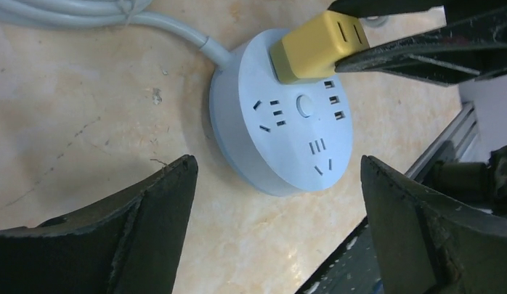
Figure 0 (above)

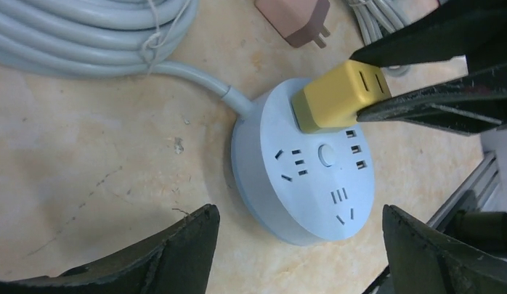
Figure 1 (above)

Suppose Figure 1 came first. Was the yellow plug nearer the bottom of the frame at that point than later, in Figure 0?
yes
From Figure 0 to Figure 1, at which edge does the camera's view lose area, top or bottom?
bottom
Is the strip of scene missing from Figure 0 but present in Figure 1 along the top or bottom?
top
